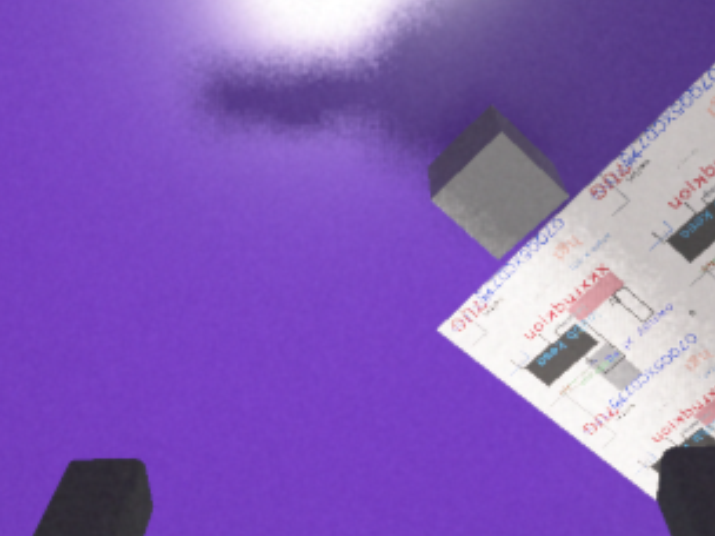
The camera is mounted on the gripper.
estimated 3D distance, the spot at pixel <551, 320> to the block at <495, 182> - 7 cm
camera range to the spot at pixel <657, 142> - 25 cm
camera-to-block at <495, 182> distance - 23 cm
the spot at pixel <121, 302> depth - 28 cm
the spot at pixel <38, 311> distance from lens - 28 cm
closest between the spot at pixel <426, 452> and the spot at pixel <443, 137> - the spot at pixel <443, 137>
